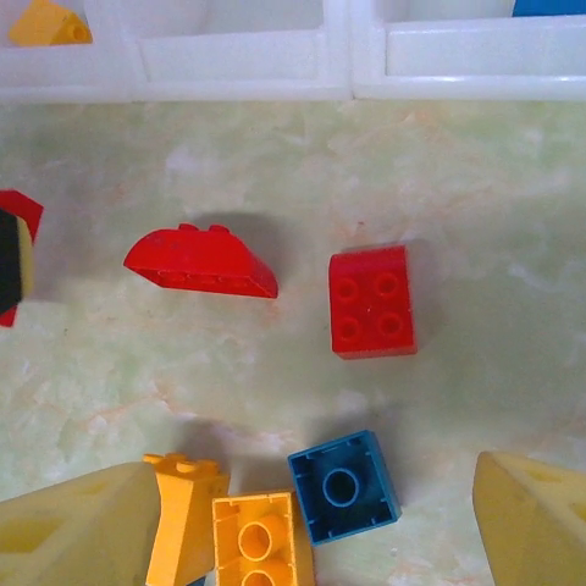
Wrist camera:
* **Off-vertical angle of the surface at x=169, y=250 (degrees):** 89
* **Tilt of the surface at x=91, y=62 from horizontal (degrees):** 46
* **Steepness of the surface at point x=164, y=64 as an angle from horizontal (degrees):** 46
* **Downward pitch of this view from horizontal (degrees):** 65
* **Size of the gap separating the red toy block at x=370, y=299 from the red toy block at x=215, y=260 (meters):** 0.028
